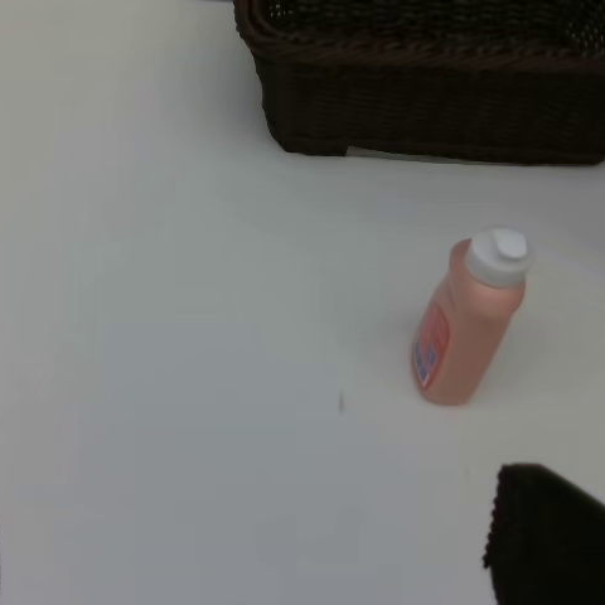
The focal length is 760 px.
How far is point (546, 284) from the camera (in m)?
0.47
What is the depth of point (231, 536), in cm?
36.7
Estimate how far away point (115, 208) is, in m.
0.50
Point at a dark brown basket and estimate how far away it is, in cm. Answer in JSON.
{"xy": [485, 81], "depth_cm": 45.7}
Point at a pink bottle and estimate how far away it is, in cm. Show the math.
Location: (474, 303)
Edges: (433, 298), (506, 329)
Span in the image = √((506 - 433)² + (329 - 298)²) = 79 px
Real span ≈ 3.8 cm
Depth = focal length · real span / span in the image = 760 · 3.8 / 79 = 36.6 cm
